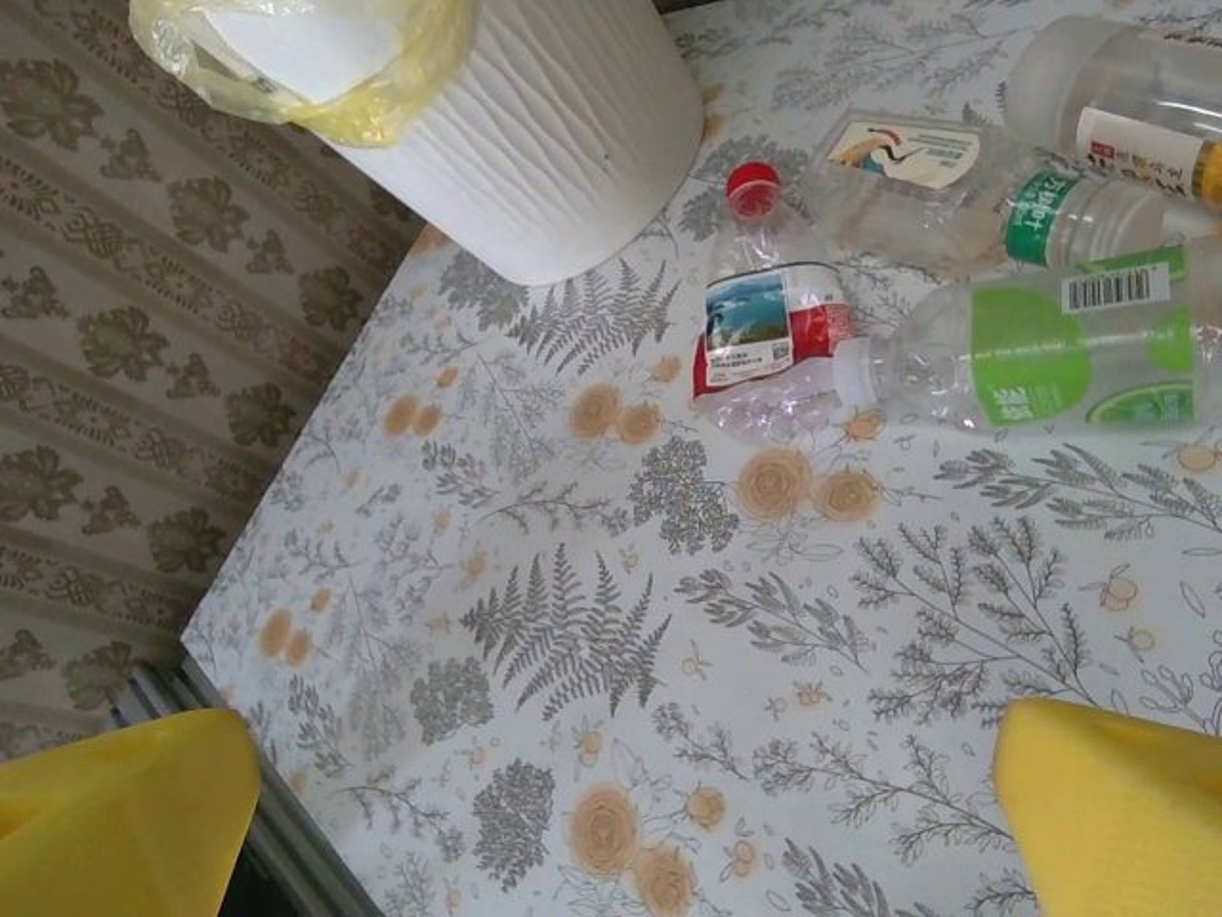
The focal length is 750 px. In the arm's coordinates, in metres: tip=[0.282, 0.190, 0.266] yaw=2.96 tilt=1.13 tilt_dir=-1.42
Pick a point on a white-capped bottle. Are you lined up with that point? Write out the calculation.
White-capped bottle: pixel (1121, 96)
Spot straight below the gripper: (1008, 871)
Error right in the picture ≈ 0.137 m
Error up in the picture ≈ 0.282 m
Picture right, in the arm's axes = (cos(yaw), sin(yaw)) = (cos(2.96), sin(2.96)) = (-0.984, 0.181)
Picture up, in the arm's axes = (-sin(yaw), cos(yaw)) = (-0.181, -0.984)
Move = error right · picture right + error up · picture up = 0.137 · (-0.984, 0.181) + 0.282 · (-0.181, -0.984) = (-0.186, -0.253) m
Goal = tip + move = (0.282, 0.190) + (-0.186, -0.253) = (0.096, -0.063) m
Length of the move = √((-0.186)² + (-0.253)²) = 0.314 m
Lined up (within 0.02 m)? 0.314 ≥ 0.02, so no
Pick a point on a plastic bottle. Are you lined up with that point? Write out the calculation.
Plastic bottle: pixel (923, 191)
Spot straight below the gripper: (1008, 871)
Error right in the picture ≈ 0.051 m (as if seen from straight overhead; perspective puts the point's pixel left of the landing spot)
Error up in the picture ≈ 0.275 m
Picture right, in the arm's axes = (cos(yaw), sin(yaw)) = (cos(2.96), sin(2.96)) = (-0.984, 0.181)
Picture up, in the arm's axes = (-sin(yaw), cos(yaw)) = (-0.181, -0.984)
Move = error right · picture right + error up · picture up = 0.051 · (-0.984, 0.181) + 0.275 · (-0.181, -0.984) = (-0.100, -0.261) m
Goal = tip + move = (0.282, 0.190) + (-0.100, -0.261) = (0.182, -0.071) m
Length of the move = √((-0.100)² + (-0.261)²) = 0.280 m
Lined up (within 0.02 m)? 0.280 ≥ 0.02, so no
